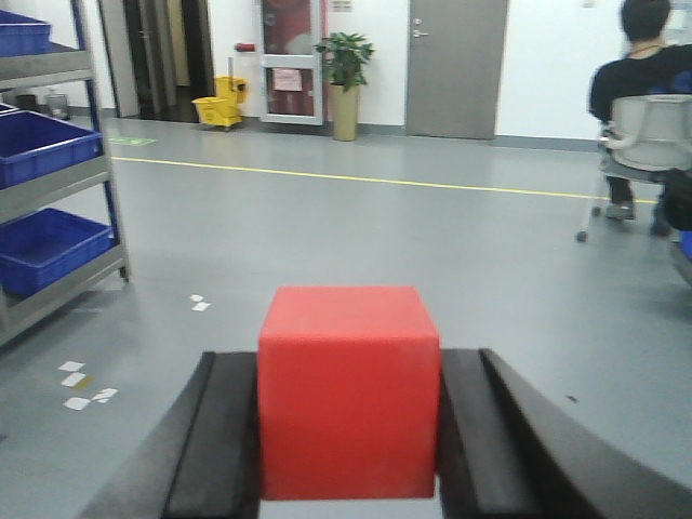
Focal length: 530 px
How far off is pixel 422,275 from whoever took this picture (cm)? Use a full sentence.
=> From the lens, pixel 422,275 is about 243.5 centimetres away.
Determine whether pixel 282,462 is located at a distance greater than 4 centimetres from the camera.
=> yes
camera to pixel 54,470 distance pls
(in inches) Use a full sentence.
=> Along the camera's viewing axis, pixel 54,470 is 54.2 inches out.
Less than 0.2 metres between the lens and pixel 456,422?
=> yes
